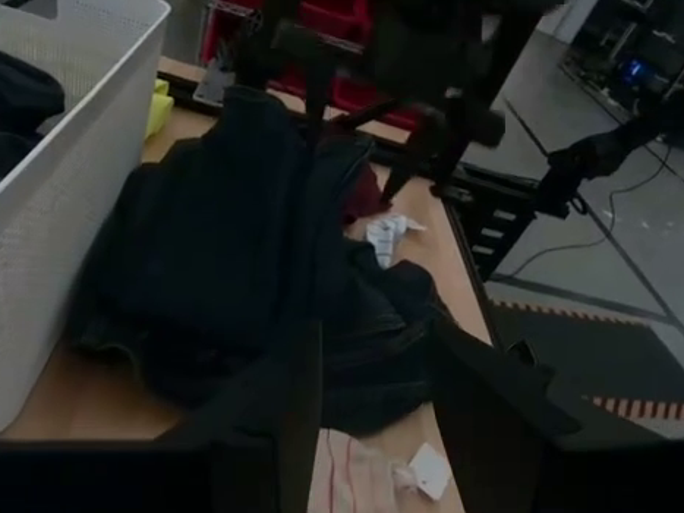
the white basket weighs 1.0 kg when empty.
<question>Is it the case that the spot at <678, 227> lies farther from the camera than the point @ <257, 125>? True or false?</question>
<answer>true</answer>
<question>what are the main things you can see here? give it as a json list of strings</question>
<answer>["white basket", "dark clothing", "wooden table", "striped cloth", "white tag", "dark floor mat", "black gripper", "cable"]</answer>
<question>How far does the spot at <611, 220> lie from the point of view of this shot? A rough figure will do.</question>
<answer>3.1 m</answer>
<question>need distance the spot at <614, 244> to the spot at <327, 189>
A rough figure will do.</question>
<answer>2.9 m</answer>
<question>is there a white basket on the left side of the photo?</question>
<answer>yes, there's a white basket along the left edge.</answer>
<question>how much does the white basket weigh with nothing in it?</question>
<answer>it weighs 1.0 kg when empty.</answer>
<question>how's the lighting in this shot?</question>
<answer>pretty dim and dark</answer>
